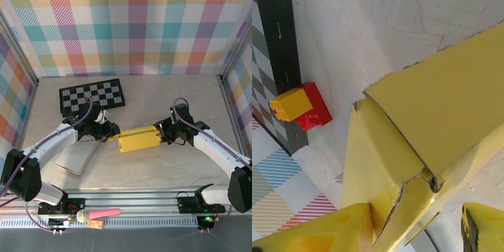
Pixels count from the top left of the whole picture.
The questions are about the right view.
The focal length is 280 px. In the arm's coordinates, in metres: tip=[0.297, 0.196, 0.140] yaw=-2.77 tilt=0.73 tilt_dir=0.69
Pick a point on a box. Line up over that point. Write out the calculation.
Box: pixel (473, 90)
Where the gripper would land: (417, 216)
Error right in the picture ≈ 0.001 m
Error up in the picture ≈ 0.037 m
Picture right, in the arm's axes = (cos(yaw), sin(yaw)) = (cos(-2.77), sin(-2.77)) = (-0.932, -0.363)
Picture up, in the arm's axes = (-sin(yaw), cos(yaw)) = (0.363, -0.932)
Move = error right · picture right + error up · picture up = 0.001 · (-0.932, -0.363) + 0.037 · (0.363, -0.932) = (0.012, -0.035) m
Goal = tip + move = (0.297, 0.196) + (0.012, -0.035) = (0.309, 0.161) m
Length of the move = √(0.012² + (-0.035)²) = 0.037 m
Lined up before the move (within 0.02 m)? 0.037 ≥ 0.02, so no
